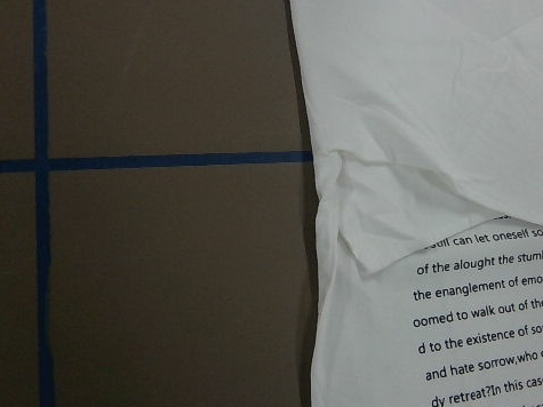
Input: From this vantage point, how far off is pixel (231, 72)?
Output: 47.5 cm or so.
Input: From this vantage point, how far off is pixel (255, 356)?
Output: 42.5 cm or so.
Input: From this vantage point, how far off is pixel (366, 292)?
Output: 45.4 cm or so.
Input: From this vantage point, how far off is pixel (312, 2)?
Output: 51.0 cm or so.
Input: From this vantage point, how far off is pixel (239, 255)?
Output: 44.0 cm or so.
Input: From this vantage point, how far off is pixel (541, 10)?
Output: 57.8 cm or so.
